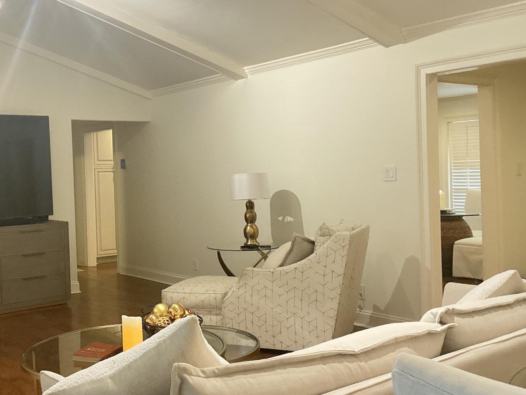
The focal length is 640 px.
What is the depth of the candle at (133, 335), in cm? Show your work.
Opposite edges: (125, 315), (127, 350)
Actual size ≈ 17.8 cm
Apparent size = √((127 − 125)² + (350 − 315)²) = 35 px
Distance = focal length × actual size / apparent size = 640 × 17.8 / 35 = 325.5 cm
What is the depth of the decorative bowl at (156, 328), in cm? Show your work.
Opposite edges: (143, 332), (202, 317)
Actual size ≈ 32.4 cm
Apparent size = √((202 − 143)² + (332 − 317)²) = 61 px
Distance = focal length × actual size / apparent size = 640 × 32.4 / 61 = 339.9 cm
